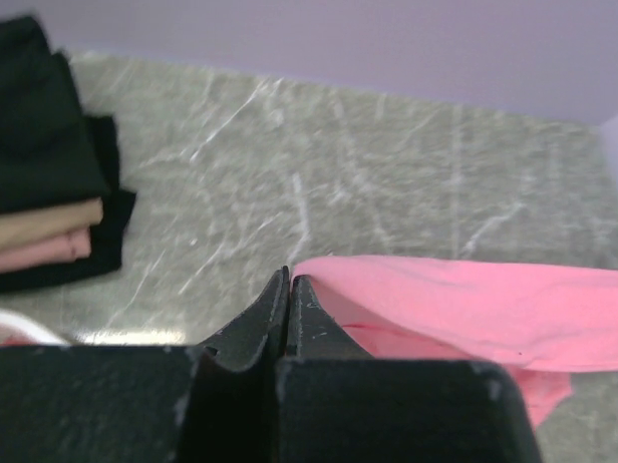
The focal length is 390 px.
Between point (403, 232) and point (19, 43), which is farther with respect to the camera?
point (403, 232)

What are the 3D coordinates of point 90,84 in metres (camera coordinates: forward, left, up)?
(0.520, 0.291, 0.196)

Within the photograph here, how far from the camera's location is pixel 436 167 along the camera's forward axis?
64.1 centimetres

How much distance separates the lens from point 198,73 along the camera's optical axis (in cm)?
57.4

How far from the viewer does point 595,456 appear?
0.537 m

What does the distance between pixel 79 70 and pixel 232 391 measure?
609 mm

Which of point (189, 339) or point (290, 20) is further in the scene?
point (290, 20)

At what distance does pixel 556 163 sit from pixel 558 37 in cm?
23.6

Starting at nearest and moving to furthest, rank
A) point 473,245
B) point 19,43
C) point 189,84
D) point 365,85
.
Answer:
point 19,43
point 189,84
point 473,245
point 365,85

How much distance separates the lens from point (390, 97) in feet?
2.187

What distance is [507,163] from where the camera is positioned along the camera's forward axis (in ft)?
2.267

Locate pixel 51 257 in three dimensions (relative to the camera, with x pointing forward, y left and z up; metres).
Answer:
(0.383, 0.253, -0.025)

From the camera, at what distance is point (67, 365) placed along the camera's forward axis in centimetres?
3.3

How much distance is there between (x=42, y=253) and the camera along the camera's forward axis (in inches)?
14.83

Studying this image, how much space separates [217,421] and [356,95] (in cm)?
65.5

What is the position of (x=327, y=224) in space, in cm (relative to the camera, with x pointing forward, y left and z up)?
(54.6, -2.6, 0.9)

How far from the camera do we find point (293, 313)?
0.104 m

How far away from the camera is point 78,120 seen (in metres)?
0.380

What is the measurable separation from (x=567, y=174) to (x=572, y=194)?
42mm

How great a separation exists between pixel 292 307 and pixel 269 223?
16.44 inches

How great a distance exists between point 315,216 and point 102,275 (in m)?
0.272

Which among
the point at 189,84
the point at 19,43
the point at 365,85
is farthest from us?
the point at 365,85
